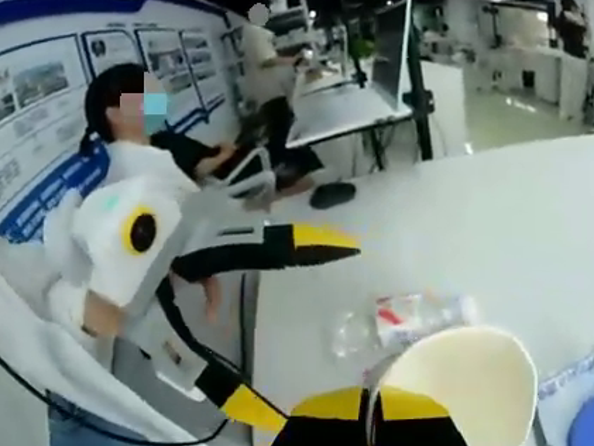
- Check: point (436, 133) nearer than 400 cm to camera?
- yes
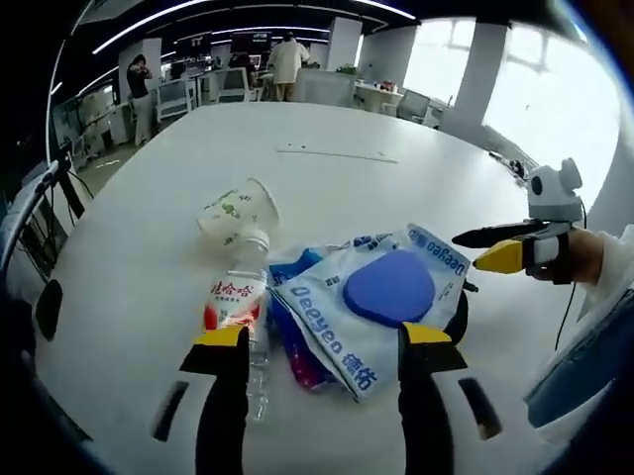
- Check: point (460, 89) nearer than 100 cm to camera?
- no
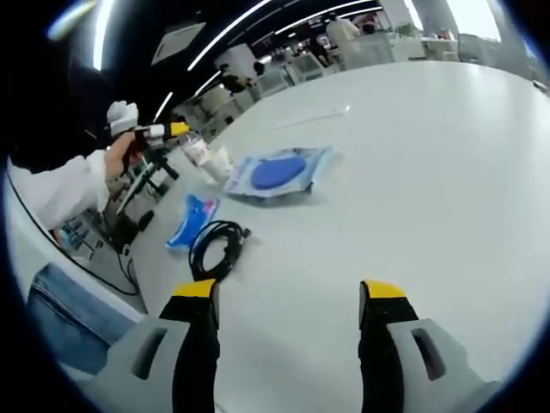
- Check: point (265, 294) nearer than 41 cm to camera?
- yes
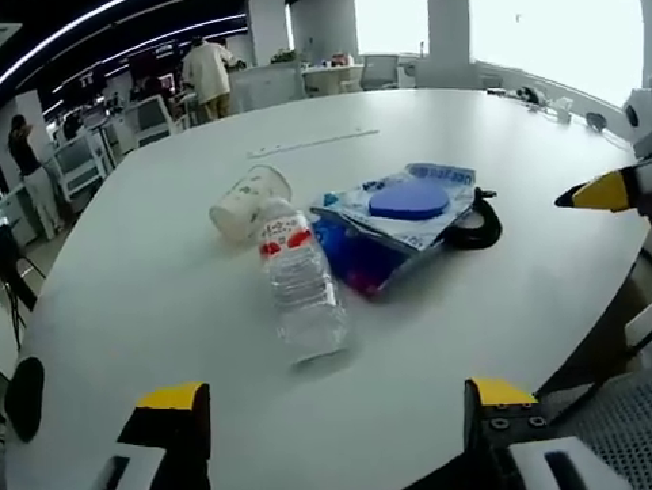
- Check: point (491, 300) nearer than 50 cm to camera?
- yes
